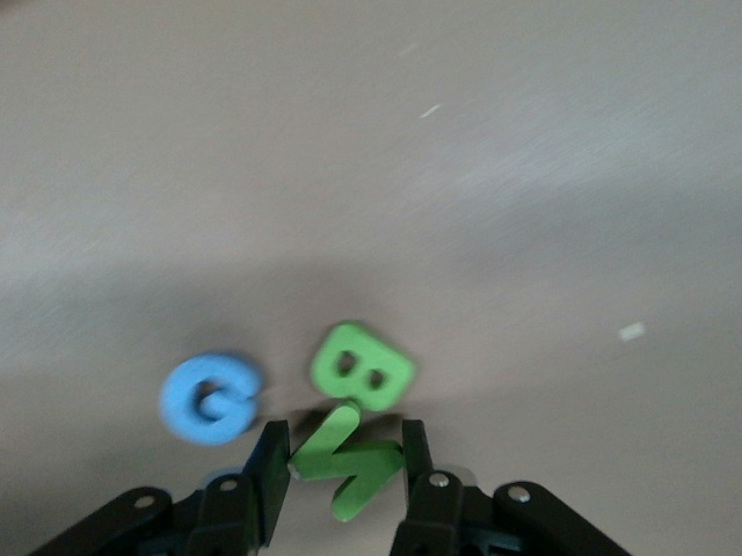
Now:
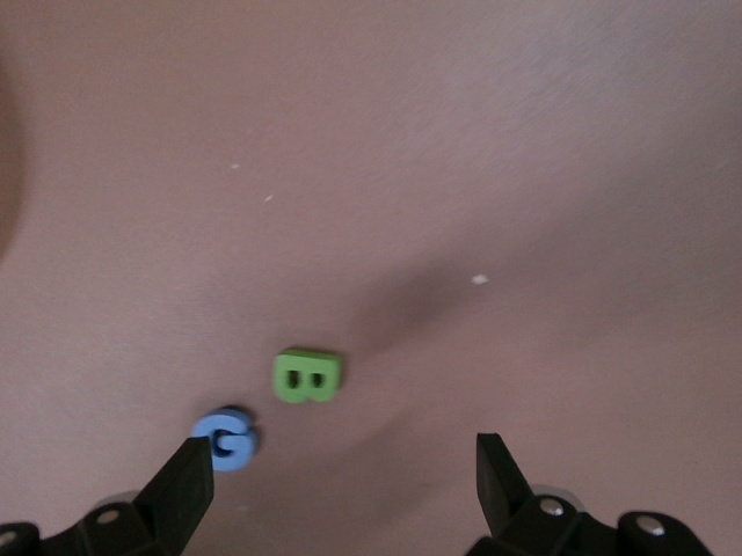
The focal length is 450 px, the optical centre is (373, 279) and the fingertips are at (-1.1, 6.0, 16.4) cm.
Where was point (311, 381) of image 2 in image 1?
[367, 379]
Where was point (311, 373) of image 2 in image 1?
[372, 368]
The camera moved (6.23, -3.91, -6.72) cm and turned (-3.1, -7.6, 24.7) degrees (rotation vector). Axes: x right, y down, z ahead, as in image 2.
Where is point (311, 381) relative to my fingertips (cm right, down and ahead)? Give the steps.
In image 1: (367, 379)
Lens distortion: small
With the camera's turn undone = (367, 379) rotated by (3.1, 7.6, -24.7) degrees = (462, 336)
Shift in x = 462 - 311 = 151 px
Pixels from centre = 462 - 373 = 89 px
Depth = (focal length × move right - pixels from centre × move ahead) / shift = (450 × 6.23 - 89 × (-6.72)) / 151 = (2803.5 - (-598.08)) / 151 = 3401.58 / 151 = 22.5 cm
Right of the camera = (x - centre x) × depth / focal length = (311 - 373) × 22.5 / 450 = -3.1 cm
Down from the camera = (y - centre y) × depth / focal length = (381 - 279) × 22.5 / 450 = 5.1 cm
Offset = (right, down, depth) - fingertips = (-3.1, 5.1, 22.5) - (-1.1, 6.0, 16.4) = (-2.0, -0.9, 6.1) cm
Would closing now pinch that exact spot? no
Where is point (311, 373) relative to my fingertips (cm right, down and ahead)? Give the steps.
In image 1: (372, 368)
Lens distortion: small
With the camera's turn undone = (372, 368) rotated by (3.1, 7.6, -24.7) degrees = (462, 324)
Shift in x = 462 - 311 = 151 px
Pixels from centre = 462 - 373 = 89 px
Depth = (focal length × move right - pixels from centre × move ahead) / shift = (450 × 6.23 - 89 × (-6.72)) / 151 = (2803.5 - (-598.08)) / 151 = 3401.58 / 151 = 22.5 cm
Right of the camera = (x - centre x) × depth / focal length = (311 - 373) × 22.5 / 450 = -3.1 cm
Down from the camera = (y - centre y) × depth / focal length = (373 - 279) × 22.5 / 450 = 4.7 cm
Offset = (right, down, depth) - fingertips = (-3.1, 4.7, 22.5) - (-1.1, 6.0, 16.4) = (-2.0, -1.3, 6.1) cm
Would closing now pinch that exact spot? no
